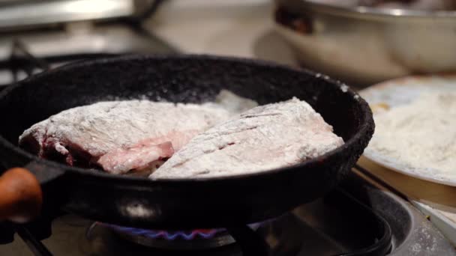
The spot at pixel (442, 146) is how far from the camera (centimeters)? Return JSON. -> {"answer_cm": 62.4}
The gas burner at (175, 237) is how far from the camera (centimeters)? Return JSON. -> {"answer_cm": 55.4}
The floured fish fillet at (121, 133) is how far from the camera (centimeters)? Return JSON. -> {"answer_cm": 55.4}
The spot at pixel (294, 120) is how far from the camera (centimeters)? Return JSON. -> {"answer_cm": 54.9}
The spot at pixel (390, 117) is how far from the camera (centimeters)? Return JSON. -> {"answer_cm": 68.1}
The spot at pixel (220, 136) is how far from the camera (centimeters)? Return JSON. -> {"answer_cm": 53.2}
